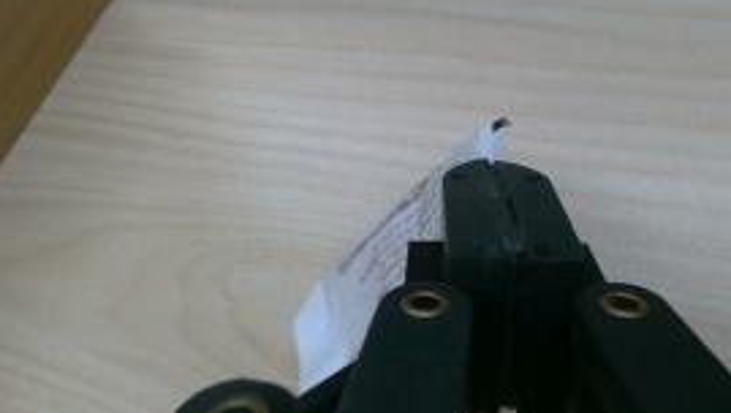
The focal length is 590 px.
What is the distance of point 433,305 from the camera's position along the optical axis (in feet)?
0.245

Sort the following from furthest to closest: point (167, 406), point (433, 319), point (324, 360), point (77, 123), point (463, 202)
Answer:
point (77, 123)
point (167, 406)
point (324, 360)
point (463, 202)
point (433, 319)

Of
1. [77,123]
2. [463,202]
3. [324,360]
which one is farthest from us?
[77,123]

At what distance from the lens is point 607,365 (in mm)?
62

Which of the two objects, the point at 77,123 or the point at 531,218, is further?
the point at 77,123

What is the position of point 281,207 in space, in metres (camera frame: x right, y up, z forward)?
(-0.024, 0.000, 0.178)

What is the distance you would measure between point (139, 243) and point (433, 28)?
0.372 feet

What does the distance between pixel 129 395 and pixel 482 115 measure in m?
0.123

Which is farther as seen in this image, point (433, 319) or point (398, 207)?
point (398, 207)

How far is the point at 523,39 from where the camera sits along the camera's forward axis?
182mm

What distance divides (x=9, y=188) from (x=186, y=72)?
0.222 feet

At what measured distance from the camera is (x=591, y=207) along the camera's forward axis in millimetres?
152

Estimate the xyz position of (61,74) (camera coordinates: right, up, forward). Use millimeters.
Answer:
(-109, 48, 225)

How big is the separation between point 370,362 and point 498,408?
0.029 meters

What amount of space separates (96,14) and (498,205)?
0.201 meters

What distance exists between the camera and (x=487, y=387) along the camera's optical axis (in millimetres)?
82

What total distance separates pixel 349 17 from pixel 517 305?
0.152 metres

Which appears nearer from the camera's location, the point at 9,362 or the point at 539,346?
the point at 539,346

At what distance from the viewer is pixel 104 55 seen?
22.6 cm

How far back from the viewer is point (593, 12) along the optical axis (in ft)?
0.588

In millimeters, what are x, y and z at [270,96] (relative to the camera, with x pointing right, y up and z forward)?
(-30, 36, 198)

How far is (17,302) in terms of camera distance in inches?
7.40

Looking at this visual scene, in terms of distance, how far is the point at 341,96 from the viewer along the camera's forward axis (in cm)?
19.0
